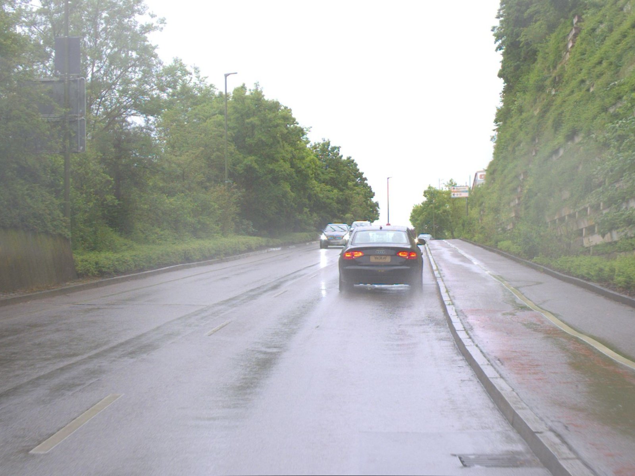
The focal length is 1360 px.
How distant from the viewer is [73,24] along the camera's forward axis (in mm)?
38037

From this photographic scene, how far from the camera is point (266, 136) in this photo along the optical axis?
70.5m

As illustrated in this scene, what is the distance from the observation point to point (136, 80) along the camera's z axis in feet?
138

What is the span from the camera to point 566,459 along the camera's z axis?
7.97 meters

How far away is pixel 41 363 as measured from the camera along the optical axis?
13.9 meters

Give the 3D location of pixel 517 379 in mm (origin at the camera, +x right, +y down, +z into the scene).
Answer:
(1779, 1249, 12076)

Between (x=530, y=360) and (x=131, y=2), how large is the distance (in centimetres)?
2948

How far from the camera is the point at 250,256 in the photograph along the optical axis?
53.0m

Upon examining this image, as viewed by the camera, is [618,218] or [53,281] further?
[618,218]

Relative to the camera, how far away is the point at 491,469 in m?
8.39

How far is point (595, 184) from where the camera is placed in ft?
124

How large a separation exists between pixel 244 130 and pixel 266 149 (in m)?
1.64

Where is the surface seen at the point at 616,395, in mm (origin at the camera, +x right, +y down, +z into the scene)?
(2329, 1219, 10585)

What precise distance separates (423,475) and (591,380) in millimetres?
3847

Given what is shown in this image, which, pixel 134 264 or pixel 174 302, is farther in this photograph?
pixel 134 264

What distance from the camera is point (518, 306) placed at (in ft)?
71.3

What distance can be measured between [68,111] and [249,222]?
121 ft

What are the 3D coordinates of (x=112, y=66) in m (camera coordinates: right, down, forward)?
(-6.09, -5.05, 40.41)

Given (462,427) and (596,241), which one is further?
(596,241)

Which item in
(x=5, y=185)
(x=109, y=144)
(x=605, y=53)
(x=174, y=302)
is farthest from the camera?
(x=605, y=53)

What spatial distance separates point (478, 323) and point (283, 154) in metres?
54.1

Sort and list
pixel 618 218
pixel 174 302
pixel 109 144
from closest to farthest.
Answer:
pixel 174 302
pixel 618 218
pixel 109 144

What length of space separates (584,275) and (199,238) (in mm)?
22219
